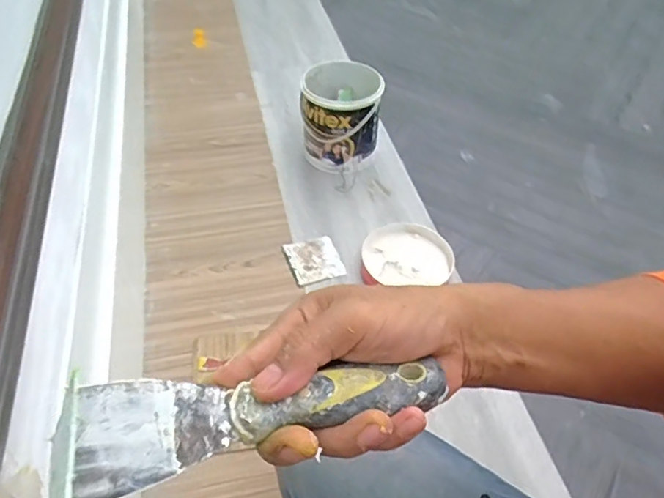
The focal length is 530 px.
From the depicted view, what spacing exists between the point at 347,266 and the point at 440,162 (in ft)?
1.23

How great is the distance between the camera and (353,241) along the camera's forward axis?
1103 millimetres

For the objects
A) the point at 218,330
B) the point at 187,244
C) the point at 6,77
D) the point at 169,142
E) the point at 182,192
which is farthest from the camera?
the point at 169,142

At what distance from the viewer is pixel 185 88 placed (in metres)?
1.46

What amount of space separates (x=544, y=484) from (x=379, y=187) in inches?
26.68

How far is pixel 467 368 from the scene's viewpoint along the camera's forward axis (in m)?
0.30

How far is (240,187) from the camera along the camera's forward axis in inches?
47.24

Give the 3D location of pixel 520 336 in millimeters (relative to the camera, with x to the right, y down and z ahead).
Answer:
(110, 51, 311)

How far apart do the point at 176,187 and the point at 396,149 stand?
1.708 ft

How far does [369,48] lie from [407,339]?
1.47m

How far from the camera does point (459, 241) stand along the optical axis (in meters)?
1.08

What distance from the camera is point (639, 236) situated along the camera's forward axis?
1103mm

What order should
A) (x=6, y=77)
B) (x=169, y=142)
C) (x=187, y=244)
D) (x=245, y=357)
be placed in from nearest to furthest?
1. (x=245, y=357)
2. (x=6, y=77)
3. (x=187, y=244)
4. (x=169, y=142)

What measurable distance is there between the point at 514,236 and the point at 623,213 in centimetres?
25.1

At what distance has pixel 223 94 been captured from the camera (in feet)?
4.82

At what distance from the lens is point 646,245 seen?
1.09 meters

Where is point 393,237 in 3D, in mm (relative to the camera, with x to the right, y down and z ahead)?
(121, -22, 1051)

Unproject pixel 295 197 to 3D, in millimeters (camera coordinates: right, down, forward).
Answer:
(-79, -112, 1160)

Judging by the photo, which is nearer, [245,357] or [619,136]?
[245,357]

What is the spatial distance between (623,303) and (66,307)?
55.3cm

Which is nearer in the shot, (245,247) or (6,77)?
(6,77)

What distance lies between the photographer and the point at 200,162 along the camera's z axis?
1261mm
